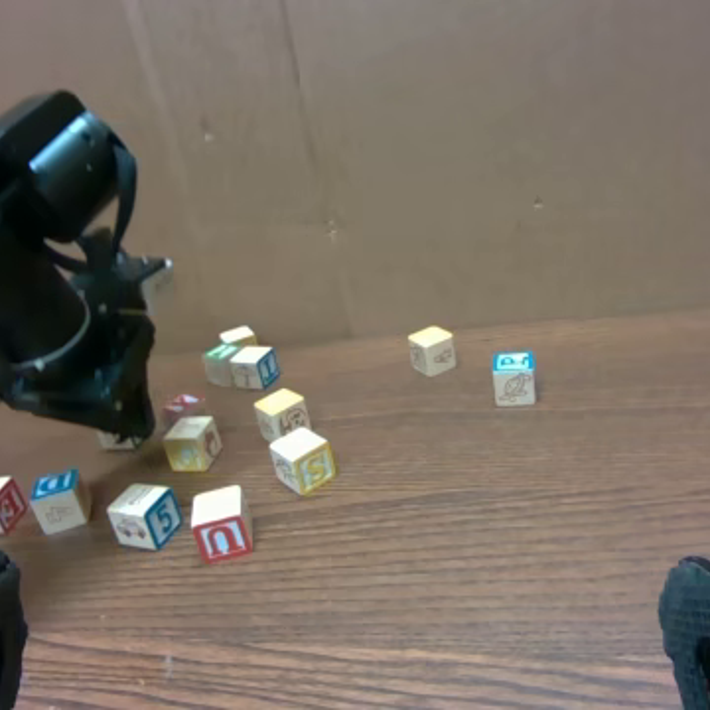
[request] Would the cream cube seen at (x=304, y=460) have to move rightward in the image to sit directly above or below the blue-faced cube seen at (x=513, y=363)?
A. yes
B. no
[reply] A.
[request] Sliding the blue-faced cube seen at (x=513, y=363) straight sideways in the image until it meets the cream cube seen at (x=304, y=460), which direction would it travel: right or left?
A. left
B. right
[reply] A.
